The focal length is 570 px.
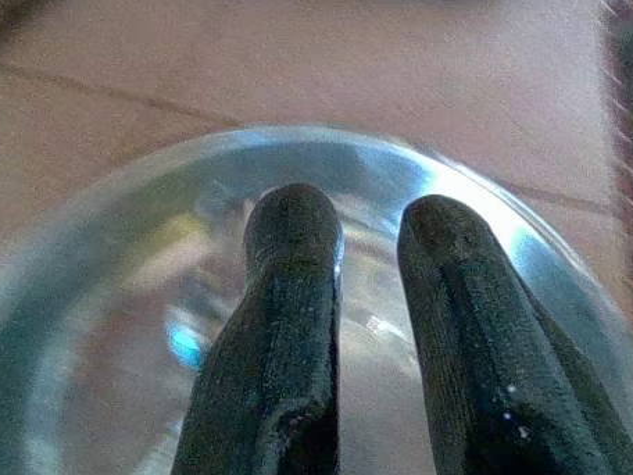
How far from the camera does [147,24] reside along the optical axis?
0.260 m

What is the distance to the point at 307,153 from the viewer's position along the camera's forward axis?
0.193 meters

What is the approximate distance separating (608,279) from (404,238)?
134mm

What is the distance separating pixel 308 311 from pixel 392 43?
0.731 ft

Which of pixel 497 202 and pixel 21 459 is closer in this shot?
pixel 21 459

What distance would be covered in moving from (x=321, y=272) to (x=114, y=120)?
18.0 cm

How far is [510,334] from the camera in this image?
63 mm

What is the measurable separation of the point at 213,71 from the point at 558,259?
163 mm

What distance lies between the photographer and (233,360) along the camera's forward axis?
0.210 ft

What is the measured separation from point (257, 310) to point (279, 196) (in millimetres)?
37

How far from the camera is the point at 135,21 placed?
0.261 meters

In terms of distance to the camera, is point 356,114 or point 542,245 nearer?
point 542,245

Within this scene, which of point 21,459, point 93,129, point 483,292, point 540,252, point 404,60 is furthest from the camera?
point 404,60

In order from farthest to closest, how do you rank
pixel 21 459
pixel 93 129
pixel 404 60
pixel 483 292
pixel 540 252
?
pixel 404 60
pixel 93 129
pixel 540 252
pixel 21 459
pixel 483 292

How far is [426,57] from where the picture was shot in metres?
0.257

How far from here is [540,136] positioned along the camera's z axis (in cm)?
23.4

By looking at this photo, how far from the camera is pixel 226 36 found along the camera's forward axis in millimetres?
259

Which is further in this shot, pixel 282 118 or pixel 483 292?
pixel 282 118

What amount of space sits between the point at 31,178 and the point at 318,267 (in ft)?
0.556

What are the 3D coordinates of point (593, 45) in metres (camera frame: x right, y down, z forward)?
(0.141, -0.098, 0.272)

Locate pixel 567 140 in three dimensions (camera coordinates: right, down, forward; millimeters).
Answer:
(108, -41, 233)

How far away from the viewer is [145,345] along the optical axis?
0.171 m

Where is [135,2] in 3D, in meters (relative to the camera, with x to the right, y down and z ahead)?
(-0.089, -0.115, 0.268)
